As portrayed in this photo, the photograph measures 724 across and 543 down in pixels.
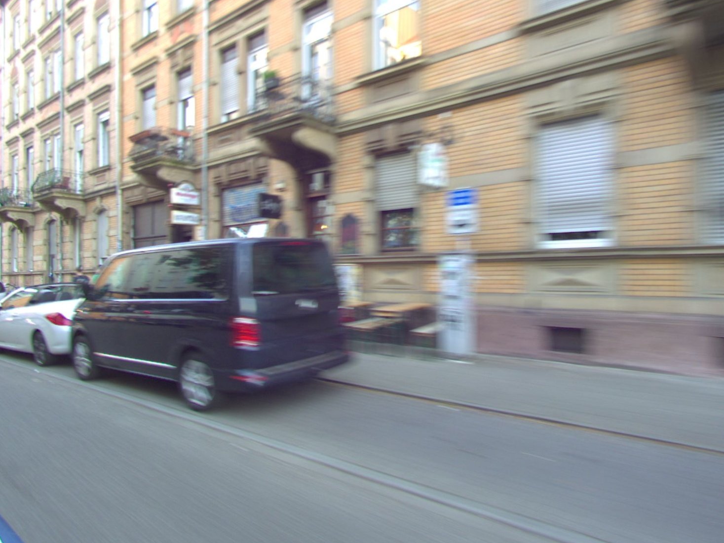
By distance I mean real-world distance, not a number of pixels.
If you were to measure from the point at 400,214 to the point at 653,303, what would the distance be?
4.96m

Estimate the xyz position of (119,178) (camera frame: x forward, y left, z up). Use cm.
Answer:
(1715, 836, 311)

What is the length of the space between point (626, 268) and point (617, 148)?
1.70m

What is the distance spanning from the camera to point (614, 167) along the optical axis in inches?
279

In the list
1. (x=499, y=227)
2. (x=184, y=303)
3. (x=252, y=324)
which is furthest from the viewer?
(x=499, y=227)

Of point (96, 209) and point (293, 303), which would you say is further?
point (96, 209)

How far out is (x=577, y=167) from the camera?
761cm

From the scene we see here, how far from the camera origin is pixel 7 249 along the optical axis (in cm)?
2552

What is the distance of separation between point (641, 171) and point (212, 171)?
10.6 m

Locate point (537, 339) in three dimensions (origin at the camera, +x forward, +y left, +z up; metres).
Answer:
(7.61, -2.73, -1.03)

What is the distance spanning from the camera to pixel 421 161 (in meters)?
8.13

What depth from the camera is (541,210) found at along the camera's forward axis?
7.96 metres

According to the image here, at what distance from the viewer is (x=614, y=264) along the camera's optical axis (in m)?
7.11

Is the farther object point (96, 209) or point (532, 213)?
point (96, 209)

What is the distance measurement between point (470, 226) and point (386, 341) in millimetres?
2802

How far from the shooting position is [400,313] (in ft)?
27.0

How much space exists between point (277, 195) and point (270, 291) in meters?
6.96

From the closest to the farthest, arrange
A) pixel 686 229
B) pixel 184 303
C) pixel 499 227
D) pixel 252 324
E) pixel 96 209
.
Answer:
1. pixel 252 324
2. pixel 184 303
3. pixel 686 229
4. pixel 499 227
5. pixel 96 209

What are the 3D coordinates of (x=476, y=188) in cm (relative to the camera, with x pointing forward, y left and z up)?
(792, -185, 130)

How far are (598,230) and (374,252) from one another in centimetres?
432

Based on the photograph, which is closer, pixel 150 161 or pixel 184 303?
pixel 184 303

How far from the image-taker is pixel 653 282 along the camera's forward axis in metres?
6.77

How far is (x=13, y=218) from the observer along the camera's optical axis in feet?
73.1
